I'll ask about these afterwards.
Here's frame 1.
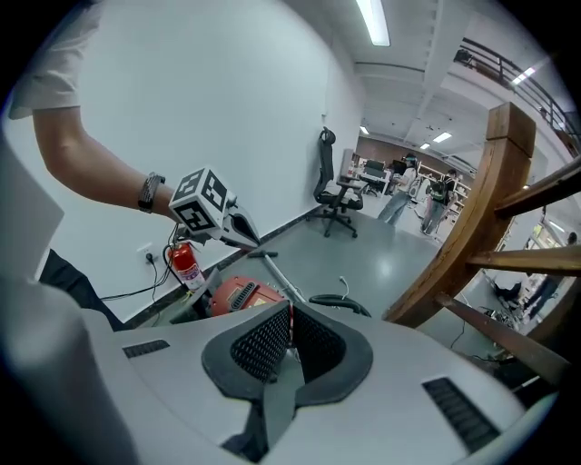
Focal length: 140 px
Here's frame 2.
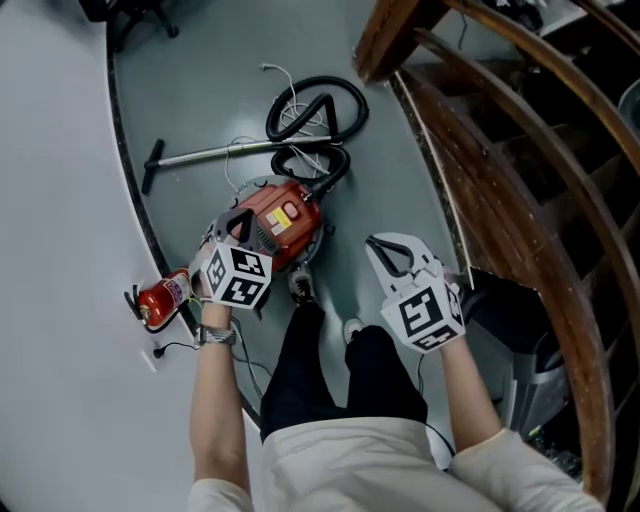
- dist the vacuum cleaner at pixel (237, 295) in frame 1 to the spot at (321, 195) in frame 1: 4 ft
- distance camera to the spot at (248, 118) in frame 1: 2 ft
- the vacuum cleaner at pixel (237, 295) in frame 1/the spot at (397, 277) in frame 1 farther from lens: the spot at (397, 277) in frame 1
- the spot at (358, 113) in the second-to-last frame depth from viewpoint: 7 ft
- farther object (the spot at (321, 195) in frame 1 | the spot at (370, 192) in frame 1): the spot at (370, 192) in frame 1
